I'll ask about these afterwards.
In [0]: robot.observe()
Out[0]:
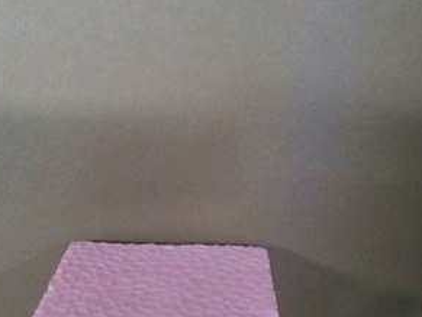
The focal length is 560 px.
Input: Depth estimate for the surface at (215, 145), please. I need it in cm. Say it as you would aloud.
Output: Seventeen centimetres
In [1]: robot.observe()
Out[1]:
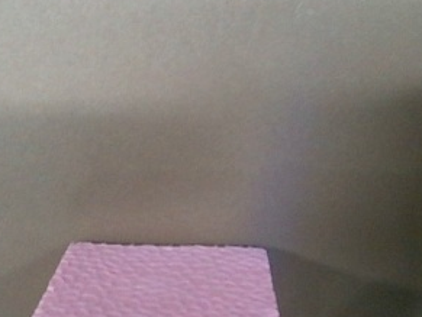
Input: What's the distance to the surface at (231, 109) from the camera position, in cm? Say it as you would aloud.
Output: Sixteen centimetres
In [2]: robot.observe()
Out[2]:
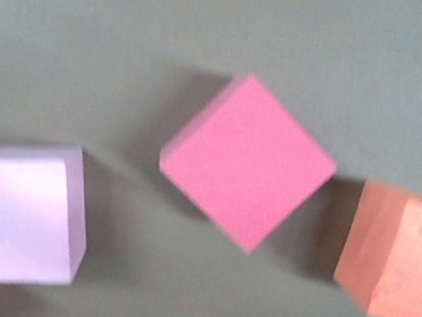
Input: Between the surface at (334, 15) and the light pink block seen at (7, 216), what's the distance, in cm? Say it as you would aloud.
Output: Twenty centimetres
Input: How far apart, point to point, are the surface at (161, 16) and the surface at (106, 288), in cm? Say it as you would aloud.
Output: Sixteen centimetres
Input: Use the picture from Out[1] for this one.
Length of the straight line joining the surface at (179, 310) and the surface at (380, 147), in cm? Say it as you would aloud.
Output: Eight centimetres
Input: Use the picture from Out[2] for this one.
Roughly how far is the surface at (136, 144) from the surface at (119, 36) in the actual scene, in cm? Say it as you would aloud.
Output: Six centimetres
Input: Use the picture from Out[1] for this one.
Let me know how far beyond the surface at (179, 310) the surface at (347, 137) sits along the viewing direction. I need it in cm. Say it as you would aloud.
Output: Three centimetres
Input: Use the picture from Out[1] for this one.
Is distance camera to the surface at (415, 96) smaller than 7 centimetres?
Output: No
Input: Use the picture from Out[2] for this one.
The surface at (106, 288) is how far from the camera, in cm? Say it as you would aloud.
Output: Thirty-three centimetres
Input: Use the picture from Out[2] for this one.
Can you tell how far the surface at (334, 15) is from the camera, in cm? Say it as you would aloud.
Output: Thirty-two centimetres
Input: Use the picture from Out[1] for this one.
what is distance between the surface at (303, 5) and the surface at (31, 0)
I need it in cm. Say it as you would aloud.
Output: Seven centimetres
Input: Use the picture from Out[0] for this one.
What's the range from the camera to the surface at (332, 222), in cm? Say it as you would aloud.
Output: Seventeen centimetres
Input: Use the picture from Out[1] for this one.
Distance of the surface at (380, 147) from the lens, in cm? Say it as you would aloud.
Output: Sixteen centimetres
